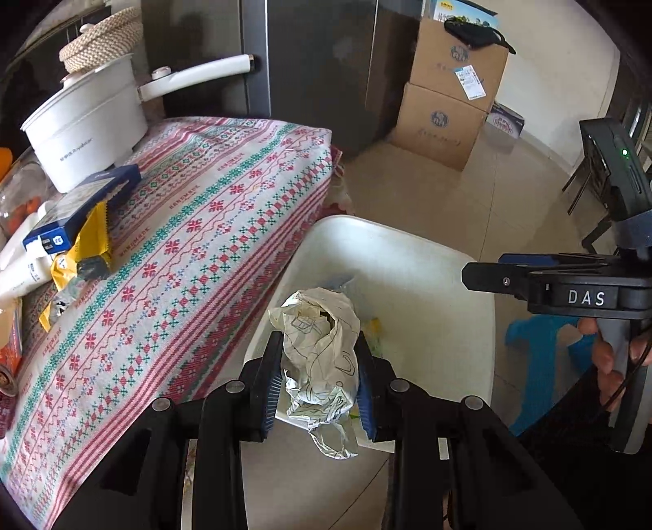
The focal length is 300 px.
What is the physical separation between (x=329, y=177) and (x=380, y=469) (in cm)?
47.4

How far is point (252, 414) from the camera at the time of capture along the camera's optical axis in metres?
0.062

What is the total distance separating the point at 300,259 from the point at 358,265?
4.26 inches

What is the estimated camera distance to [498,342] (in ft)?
1.611

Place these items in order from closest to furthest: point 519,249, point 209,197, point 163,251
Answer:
point 163,251
point 209,197
point 519,249

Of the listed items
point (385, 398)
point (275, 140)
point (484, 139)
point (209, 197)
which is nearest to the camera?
point (385, 398)

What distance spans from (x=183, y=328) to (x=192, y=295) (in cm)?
2.6

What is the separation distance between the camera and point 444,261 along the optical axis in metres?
0.278

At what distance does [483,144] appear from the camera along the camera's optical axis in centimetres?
120.1

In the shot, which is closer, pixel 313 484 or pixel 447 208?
pixel 313 484

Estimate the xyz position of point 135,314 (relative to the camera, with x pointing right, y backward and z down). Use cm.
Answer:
(-14.4, -15.9, 3.0)

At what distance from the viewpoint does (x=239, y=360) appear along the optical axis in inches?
8.17

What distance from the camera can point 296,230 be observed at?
234mm

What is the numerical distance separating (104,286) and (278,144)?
0.807 feet

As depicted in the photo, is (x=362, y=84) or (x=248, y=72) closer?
(x=248, y=72)

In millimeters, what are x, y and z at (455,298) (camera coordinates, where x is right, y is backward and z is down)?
(183, -301, 30)

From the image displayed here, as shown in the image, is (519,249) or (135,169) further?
(519,249)

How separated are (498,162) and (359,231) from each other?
1403mm

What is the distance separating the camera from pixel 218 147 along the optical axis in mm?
283

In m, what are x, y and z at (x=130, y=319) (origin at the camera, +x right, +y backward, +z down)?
(-0.148, -0.157, 0.034)

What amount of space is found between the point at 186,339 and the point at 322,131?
268 mm

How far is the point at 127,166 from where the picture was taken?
0.232 meters

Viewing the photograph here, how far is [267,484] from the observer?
0.321 m
